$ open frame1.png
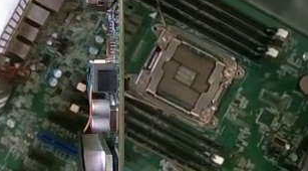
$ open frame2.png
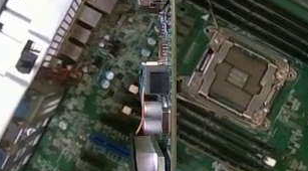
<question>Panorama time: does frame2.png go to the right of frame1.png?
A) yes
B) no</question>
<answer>B</answer>
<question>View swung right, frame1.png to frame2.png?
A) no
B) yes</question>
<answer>A</answer>
